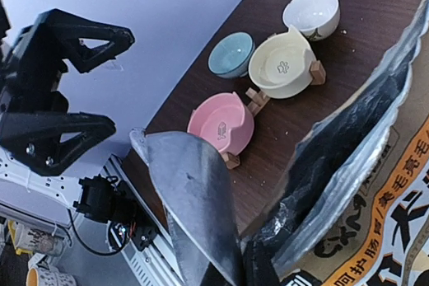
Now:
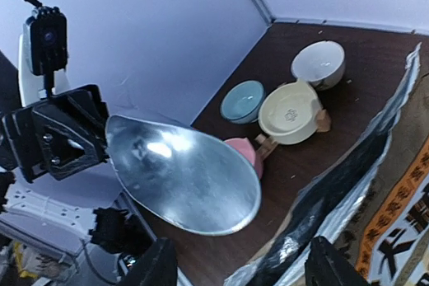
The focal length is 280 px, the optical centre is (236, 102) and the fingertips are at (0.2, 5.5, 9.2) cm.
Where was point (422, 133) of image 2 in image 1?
out of view
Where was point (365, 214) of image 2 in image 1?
[377, 173]
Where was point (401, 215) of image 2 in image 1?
[419, 175]
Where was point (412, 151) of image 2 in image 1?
out of view
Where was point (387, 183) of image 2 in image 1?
[404, 135]
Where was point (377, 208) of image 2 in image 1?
[393, 167]
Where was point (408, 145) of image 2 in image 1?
[427, 88]
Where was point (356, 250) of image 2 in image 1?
[367, 219]
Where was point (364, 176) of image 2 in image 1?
[378, 124]
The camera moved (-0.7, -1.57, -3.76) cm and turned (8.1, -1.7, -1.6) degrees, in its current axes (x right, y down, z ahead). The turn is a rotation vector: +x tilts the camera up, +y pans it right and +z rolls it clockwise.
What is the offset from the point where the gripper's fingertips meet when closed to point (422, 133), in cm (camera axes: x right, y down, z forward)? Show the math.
In image 1: out of view, so can't triangulate
Estimated depth ≈ 16.8 cm
Right of the camera ≈ 13.3 cm
Down from the camera ≈ 2.3 cm
Offset = (right, down, depth) − fingertips = (13.3, 2.3, 16.8) − (0.2, 5.5, 9.2) = (13.1, -3.2, 7.6) cm
Between the fingers? no
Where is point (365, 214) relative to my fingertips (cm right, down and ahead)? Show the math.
In image 1: (377, 173)
Lens distortion: too large to triangulate
Estimated depth ≈ 16.0 cm
Right of the camera ≈ 8.5 cm
Down from the camera ≈ 7.3 cm
Offset = (right, down, depth) − fingertips = (8.5, 7.3, 16.0) − (0.2, 5.5, 9.2) = (8.3, 1.8, 6.8) cm
Between the fingers? no
